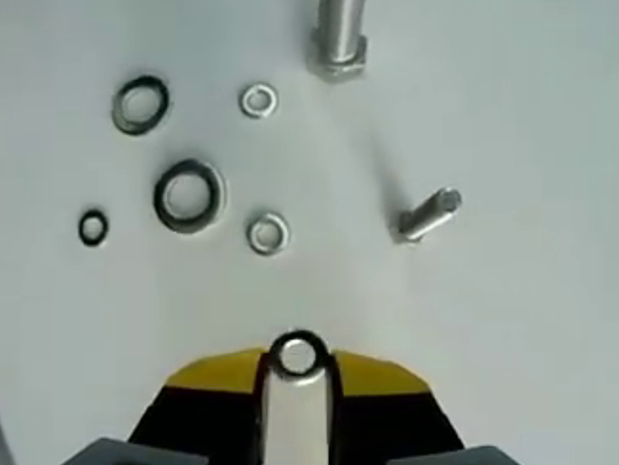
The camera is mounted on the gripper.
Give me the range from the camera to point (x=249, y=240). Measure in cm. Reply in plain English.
The z-distance from the camera to point (x=249, y=240) is 18.5 cm.

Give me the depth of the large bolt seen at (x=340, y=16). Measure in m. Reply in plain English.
The estimated depth of the large bolt seen at (x=340, y=16) from the camera is 0.152 m.

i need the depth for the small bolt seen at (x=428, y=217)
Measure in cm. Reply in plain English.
The small bolt seen at (x=428, y=217) lies at roughly 15.0 cm from the camera.

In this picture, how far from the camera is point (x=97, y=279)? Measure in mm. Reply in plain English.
Measured from the camera, point (x=97, y=279) is 181 mm away.

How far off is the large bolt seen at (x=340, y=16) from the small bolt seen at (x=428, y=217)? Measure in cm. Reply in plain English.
The large bolt seen at (x=340, y=16) lies at a distance from the small bolt seen at (x=428, y=217) of about 9.1 cm.

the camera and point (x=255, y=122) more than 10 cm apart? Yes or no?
Yes

